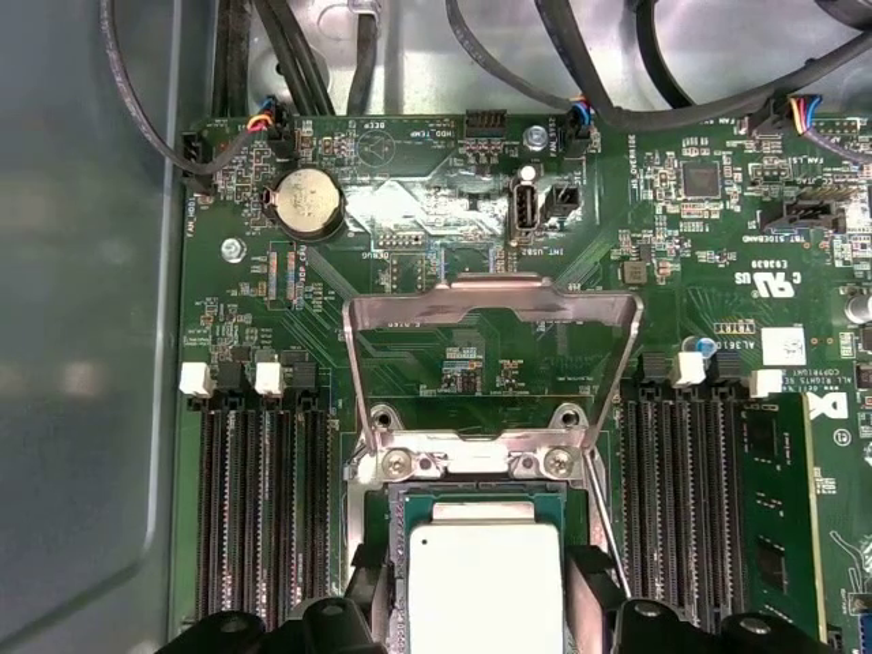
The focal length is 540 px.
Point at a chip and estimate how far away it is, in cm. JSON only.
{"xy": [701, 176], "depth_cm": 16.9}
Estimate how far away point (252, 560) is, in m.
0.156
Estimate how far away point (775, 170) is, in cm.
16.9
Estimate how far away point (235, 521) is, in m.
0.157
